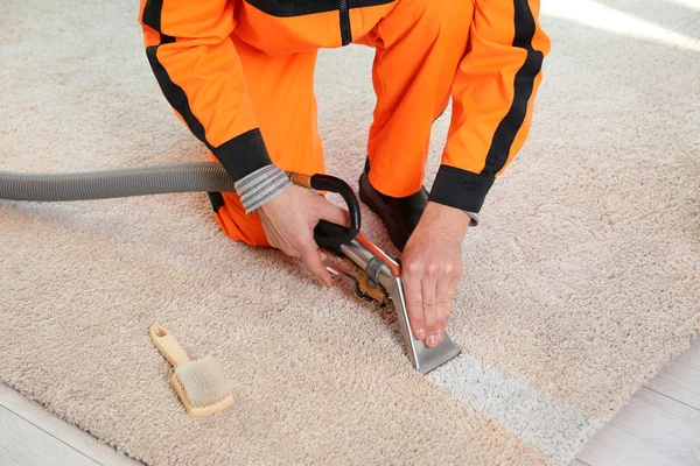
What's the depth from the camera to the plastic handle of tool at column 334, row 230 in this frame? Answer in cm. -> 178.5 centimeters
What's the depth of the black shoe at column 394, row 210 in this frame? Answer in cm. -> 198.3 centimeters
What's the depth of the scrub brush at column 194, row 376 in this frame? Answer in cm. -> 169.0 centimeters
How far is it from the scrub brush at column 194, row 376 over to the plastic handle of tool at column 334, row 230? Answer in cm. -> 30.4 centimeters
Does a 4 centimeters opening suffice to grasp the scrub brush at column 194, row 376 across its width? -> no
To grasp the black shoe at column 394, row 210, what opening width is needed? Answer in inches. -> 4.7 inches
